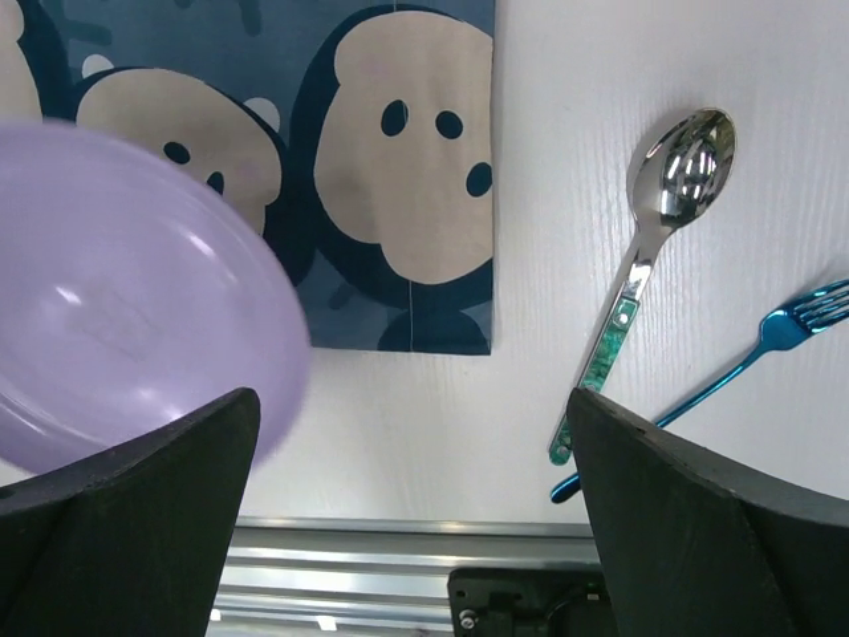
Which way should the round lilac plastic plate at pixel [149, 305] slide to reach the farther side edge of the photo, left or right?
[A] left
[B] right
B
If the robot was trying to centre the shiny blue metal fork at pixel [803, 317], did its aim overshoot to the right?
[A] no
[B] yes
A
